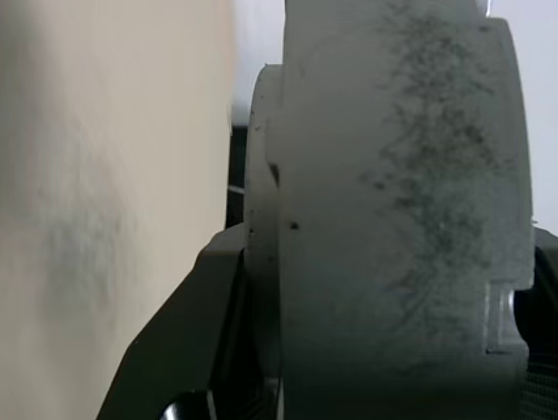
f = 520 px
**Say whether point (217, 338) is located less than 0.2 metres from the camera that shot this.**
yep

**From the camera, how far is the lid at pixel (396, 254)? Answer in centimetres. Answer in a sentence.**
The camera is separated from the lid at pixel (396, 254) by 5.9 centimetres.

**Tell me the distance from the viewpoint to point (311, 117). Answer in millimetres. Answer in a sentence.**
Seen from the camera, point (311, 117) lies at a depth of 64 millimetres.

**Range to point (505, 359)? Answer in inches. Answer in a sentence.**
The camera sees point (505, 359) at a depth of 2.4 inches.

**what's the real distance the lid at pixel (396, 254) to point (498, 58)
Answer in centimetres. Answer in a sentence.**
The Euclidean distance from the lid at pixel (396, 254) to point (498, 58) measures 3.1 centimetres.

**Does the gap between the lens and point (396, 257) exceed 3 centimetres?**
yep

